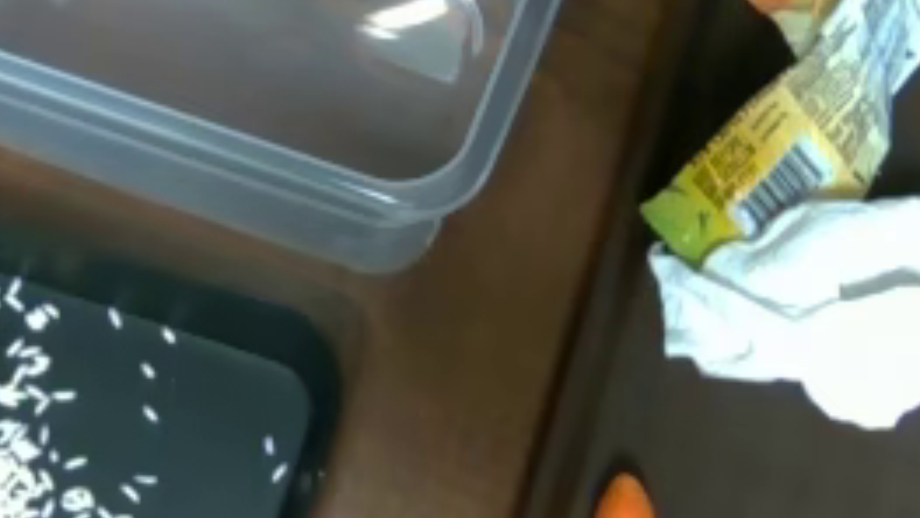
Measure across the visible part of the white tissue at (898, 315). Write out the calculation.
Actual span ≈ 5.9 cm
Edges: (872, 202), (919, 399)
Apparent span = √((919 - 872)² + (399 - 202)²) = 203 px
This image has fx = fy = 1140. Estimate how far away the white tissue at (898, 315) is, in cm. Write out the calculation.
Distance from the camera = focal length × actual span / apparent span = 1140 × 5.9 / 203 = 33.1 cm
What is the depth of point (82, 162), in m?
0.359
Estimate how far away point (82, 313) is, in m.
0.364
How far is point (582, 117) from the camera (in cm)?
37.4
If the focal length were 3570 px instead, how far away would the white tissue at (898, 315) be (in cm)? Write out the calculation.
Distance from the camera = focal length × actual span / apparent span = 3570 × 5.9 / 203 = 103.8 cm
